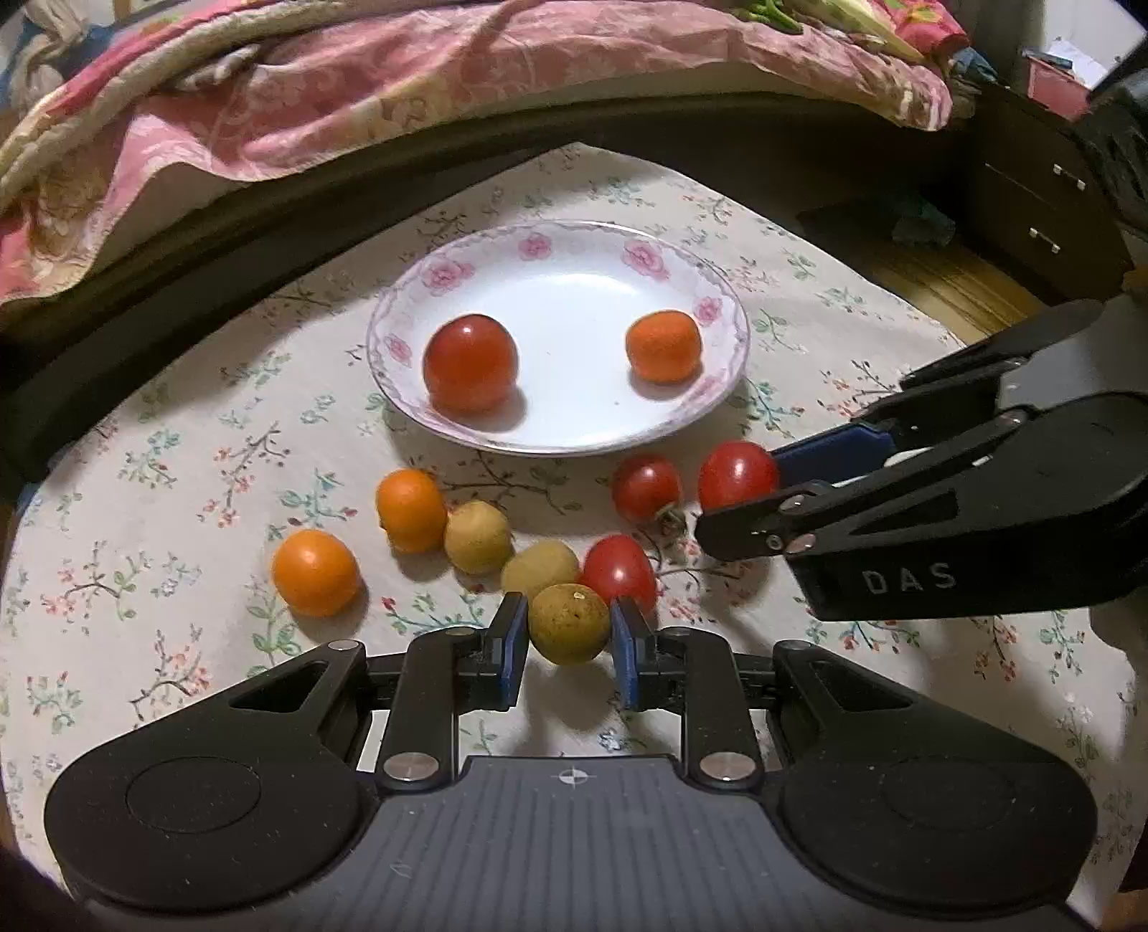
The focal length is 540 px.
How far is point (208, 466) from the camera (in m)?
0.229
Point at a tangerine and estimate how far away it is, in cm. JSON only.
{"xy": [408, 500], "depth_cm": 19.1}
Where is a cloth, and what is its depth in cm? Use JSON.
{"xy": [137, 603], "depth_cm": 18.2}
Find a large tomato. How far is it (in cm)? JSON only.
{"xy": [615, 568], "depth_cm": 18.0}
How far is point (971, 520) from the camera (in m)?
0.071
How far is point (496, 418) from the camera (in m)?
0.236
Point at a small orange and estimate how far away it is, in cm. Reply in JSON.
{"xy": [313, 568], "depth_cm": 17.4}
